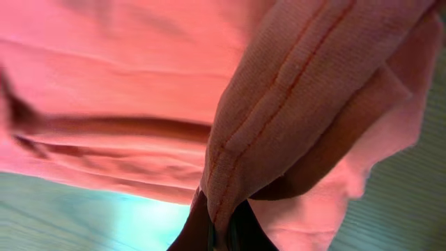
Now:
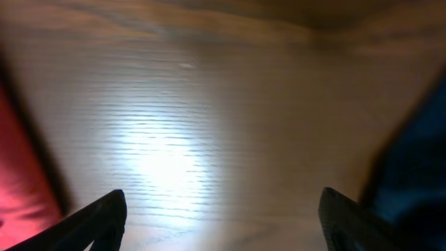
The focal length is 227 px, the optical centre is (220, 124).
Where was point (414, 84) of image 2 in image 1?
out of view
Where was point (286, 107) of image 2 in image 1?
[440, 159]
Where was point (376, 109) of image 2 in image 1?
out of view
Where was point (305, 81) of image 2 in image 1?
out of view
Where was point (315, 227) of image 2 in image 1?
out of view
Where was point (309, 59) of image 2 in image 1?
out of view
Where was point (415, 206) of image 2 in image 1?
out of view
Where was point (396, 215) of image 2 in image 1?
out of view
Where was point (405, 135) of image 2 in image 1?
out of view
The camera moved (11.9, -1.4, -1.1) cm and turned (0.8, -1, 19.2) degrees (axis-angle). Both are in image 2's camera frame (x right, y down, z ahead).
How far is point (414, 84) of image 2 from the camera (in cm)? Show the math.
Match in image 1: out of view, so can't triangulate
Depth by eye ≈ 18.0 cm
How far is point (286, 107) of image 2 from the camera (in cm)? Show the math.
Match in image 1: (440, 159)
Lens distortion: small
With the camera's turn undone = (440, 159) rotated by (-0.8, 1, -19.2) degrees = (448, 86)
Shift in x = 448 - 286 = 162 px
Pixels from centre = 448 - 220 = 228 px
Depth = (focal length · move right - pixels from centre · move ahead) / shift = (227 · 11.9 - 228 · (-1.1)) / 162 = (2701.3 - (-250.8)) / 162 = 2952.1 / 162 = 18.2 cm
